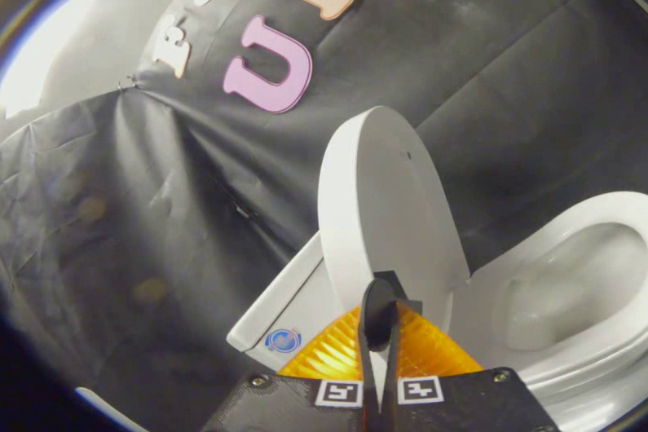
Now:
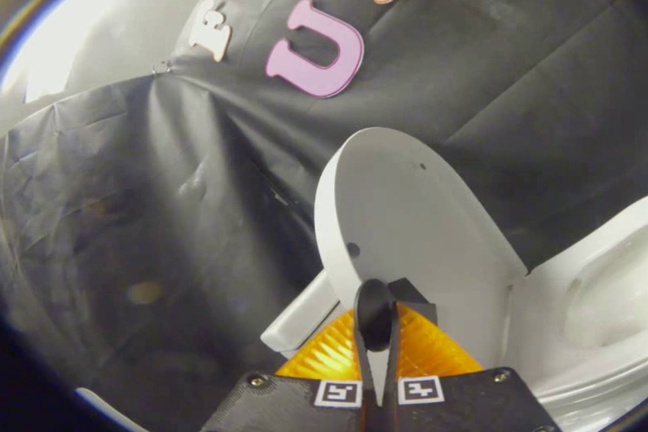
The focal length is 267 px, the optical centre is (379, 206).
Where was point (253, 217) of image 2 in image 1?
[216, 229]
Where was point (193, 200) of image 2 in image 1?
[161, 216]
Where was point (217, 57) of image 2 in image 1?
[178, 73]
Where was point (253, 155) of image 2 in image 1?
[214, 170]
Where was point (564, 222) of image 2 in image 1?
[512, 223]
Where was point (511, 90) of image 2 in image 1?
[451, 100]
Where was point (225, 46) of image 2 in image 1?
[185, 63]
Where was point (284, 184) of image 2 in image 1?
[244, 197]
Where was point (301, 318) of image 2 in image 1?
[255, 320]
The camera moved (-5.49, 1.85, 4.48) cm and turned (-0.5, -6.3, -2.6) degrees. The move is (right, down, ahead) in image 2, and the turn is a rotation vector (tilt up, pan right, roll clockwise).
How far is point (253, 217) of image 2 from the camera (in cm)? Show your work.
In image 1: (216, 229)
Lens distortion: too large to triangulate
Estimated depth ≈ 68.9 cm
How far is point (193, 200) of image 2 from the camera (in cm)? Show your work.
In image 1: (161, 216)
Lens distortion: too large to triangulate
Estimated depth ≈ 65.6 cm
